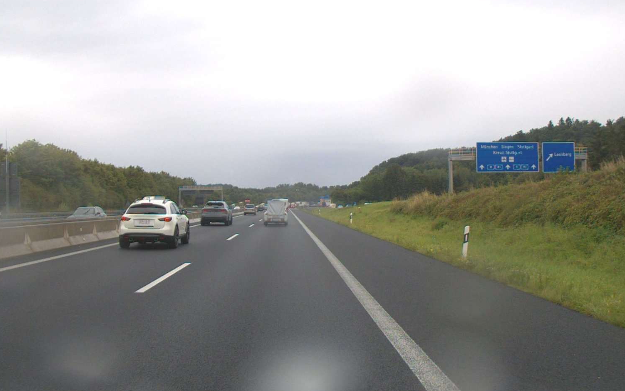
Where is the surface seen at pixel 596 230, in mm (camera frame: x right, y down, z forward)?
(7945, 951, 19097)

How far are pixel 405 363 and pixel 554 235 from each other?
628 inches

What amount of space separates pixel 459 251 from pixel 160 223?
9.78 meters

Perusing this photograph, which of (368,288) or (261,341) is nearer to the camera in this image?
(261,341)

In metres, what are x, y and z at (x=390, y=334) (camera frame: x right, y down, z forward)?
(0.92, 1.58, 8.07)

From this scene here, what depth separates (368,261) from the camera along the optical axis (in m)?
19.2

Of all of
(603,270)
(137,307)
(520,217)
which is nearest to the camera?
(137,307)

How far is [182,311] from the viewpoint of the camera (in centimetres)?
962

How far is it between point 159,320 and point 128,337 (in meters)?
1.11

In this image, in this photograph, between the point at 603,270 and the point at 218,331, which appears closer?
the point at 218,331

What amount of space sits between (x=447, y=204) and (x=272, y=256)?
74.9 feet

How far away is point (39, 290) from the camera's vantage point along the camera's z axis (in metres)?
11.9

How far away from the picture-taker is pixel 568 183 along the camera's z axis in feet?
88.6

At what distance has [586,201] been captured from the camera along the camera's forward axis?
858 inches

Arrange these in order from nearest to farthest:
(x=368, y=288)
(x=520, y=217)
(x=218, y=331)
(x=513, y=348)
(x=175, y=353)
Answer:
(x=175, y=353), (x=513, y=348), (x=218, y=331), (x=368, y=288), (x=520, y=217)

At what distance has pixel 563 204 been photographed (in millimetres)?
23614

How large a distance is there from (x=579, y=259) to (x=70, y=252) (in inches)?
594

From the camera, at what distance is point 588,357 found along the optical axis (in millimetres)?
7069

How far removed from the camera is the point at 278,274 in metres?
15.2

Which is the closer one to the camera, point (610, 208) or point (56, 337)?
point (56, 337)

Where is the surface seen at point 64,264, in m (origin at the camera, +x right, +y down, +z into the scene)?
(-6.41, 1.69, 17.36)

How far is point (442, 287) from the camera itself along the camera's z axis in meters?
13.2

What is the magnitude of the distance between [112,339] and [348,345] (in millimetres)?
2699
